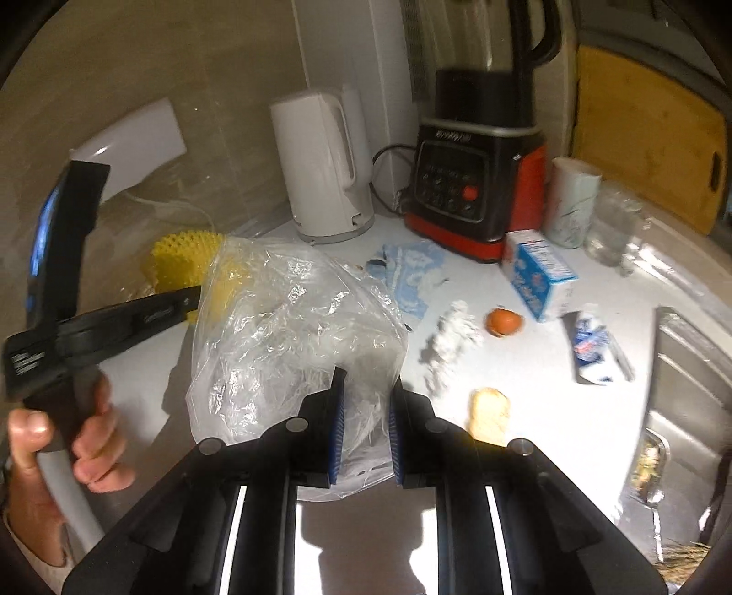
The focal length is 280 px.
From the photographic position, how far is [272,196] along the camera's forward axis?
1.740 feet

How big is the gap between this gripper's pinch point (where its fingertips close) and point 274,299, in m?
0.059

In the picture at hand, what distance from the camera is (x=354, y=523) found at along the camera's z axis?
17.5 cm

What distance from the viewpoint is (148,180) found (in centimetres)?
33.2

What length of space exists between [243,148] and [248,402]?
0.486 m

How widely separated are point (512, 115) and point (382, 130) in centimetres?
21.8

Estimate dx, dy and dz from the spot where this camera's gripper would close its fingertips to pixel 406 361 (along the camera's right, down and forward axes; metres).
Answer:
(0.042, 0.025, 0.157)

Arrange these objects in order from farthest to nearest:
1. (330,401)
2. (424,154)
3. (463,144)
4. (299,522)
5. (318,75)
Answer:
(318,75) → (424,154) → (463,144) → (299,522) → (330,401)

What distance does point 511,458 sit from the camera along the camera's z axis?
0.061 meters

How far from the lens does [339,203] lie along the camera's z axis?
422 mm

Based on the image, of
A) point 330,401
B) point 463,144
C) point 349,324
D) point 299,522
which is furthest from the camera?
point 463,144

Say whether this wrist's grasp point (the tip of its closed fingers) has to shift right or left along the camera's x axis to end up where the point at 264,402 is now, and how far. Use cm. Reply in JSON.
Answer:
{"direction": "left", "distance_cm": 5.1}

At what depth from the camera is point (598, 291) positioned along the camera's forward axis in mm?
309

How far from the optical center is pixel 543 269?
26.4 centimetres

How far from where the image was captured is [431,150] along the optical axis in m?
0.351

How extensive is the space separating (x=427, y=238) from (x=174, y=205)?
44.3 centimetres

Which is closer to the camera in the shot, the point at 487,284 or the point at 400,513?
the point at 400,513

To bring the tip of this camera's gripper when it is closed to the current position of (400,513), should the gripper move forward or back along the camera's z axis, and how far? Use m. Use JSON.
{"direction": "forward", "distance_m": 0.049}

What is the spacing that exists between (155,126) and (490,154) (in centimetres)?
47.8

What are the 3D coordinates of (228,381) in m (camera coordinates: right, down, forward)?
(-0.067, 0.039, 0.124)

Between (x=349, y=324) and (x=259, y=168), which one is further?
(x=259, y=168)

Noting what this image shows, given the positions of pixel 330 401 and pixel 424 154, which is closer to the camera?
pixel 330 401

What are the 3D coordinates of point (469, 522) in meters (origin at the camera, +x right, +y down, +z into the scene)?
(0.021, 0.046, 0.042)

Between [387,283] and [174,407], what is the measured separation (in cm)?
31.1

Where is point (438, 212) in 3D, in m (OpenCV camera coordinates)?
(0.107, -0.130, 0.388)

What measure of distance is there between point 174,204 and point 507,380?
0.554m

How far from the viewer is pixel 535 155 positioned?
30.4 centimetres
